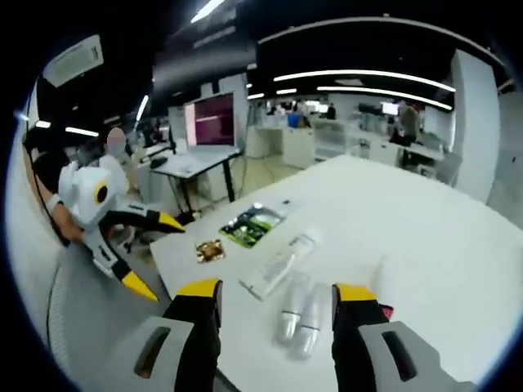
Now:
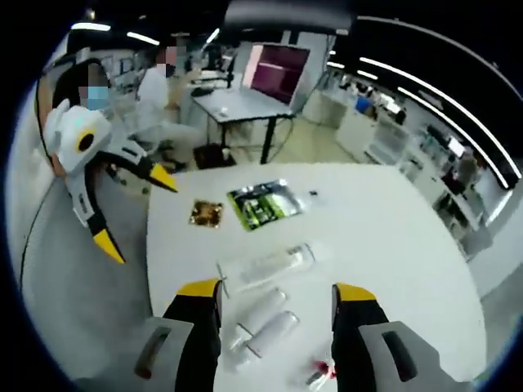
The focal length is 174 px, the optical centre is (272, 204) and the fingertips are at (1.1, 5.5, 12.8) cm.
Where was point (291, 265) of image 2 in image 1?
[297, 255]
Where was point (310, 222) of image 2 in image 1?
[296, 221]
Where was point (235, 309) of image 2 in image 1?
[273, 306]
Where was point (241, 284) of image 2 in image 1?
[266, 285]
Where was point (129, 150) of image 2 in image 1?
[135, 206]
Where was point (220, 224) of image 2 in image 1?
[224, 253]
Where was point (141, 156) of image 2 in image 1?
[147, 209]
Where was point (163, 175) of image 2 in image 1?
[169, 219]
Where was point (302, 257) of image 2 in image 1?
[303, 243]
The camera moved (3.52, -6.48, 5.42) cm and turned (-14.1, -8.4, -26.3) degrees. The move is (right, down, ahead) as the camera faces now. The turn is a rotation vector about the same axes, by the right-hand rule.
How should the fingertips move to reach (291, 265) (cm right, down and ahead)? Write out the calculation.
In image 1: (297, 255)
Lens distortion: small
Without the rotation = (297, 255) rotated by (14.1, 8.4, 26.3) degrees = (306, 224)
Shift in y = 224 - 265 = -41 px
Pixels from centre = 224 - 204 = 20 px
Depth = (focal length × move down - pixels from centre × move ahead) / shift = (174 × (-6.48) - 20 × 5.42) / (-41) = (-1127.52 - 108.4) / (-41) = -1235.92 / (-41) = 30.1 cm
Right of the camera ≈ 3.4 cm
Down from the camera ≈ 11.2 cm
From the fingertips = (right, down, depth) - fingertips = (3.4, 11.2, 30.1) - (1.1, 5.5, 12.8) = (2.3, 5.7, 17.3) cm
If I closed now, would that point be between the fingertips? no
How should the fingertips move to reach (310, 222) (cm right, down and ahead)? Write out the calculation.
In image 1: (296, 221)
Lens distortion: small
Without the rotation = (296, 221) rotated by (14.1, 8.4, 26.3) degrees = (321, 194)
Shift in y = 194 - 222 = -28 px
Pixels from centre = 194 - 204 = -10 px
Depth = (focal length × move down - pixels from centre × move ahead) / shift = (174 × (-6.48) - (-10) × 5.42) / (-28) = (-1127.52 - (-54.2)) / (-28) = -1073.32 / (-28) = 38.3 cm
Right of the camera ≈ 8.7 cm
Down from the camera ≈ 4.1 cm
From the fingertips = (right, down, depth) - fingertips = (8.7, 4.1, 38.3) - (1.1, 5.5, 12.8) = (7.6, -1.4, 25.5) cm
If I closed now, would that point be between the fingertips? no
